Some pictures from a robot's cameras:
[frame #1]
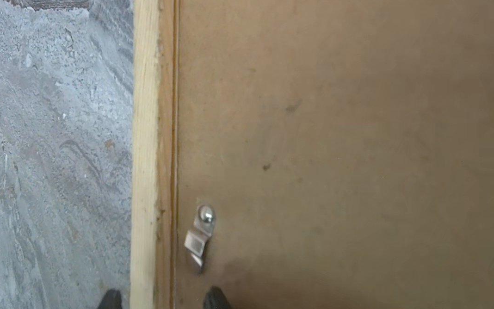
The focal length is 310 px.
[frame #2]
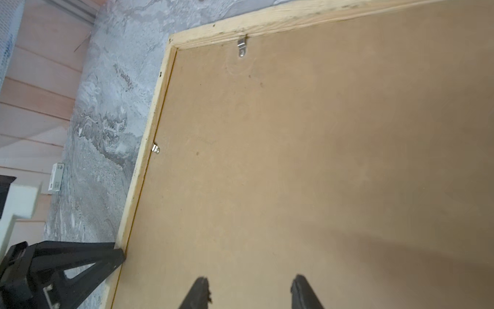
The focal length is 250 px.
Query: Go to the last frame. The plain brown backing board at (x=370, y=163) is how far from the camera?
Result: 5.3 inches
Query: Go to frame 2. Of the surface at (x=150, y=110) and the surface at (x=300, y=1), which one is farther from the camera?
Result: the surface at (x=150, y=110)
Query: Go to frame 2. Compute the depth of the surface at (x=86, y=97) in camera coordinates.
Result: 21.3 inches
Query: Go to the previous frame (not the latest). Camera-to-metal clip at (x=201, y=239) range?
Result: 4.2 inches
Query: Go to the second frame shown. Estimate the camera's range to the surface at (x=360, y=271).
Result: 5.1 inches
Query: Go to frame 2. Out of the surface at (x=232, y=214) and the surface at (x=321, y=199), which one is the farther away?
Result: the surface at (x=232, y=214)
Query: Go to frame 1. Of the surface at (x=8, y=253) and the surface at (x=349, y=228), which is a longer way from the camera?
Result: the surface at (x=8, y=253)
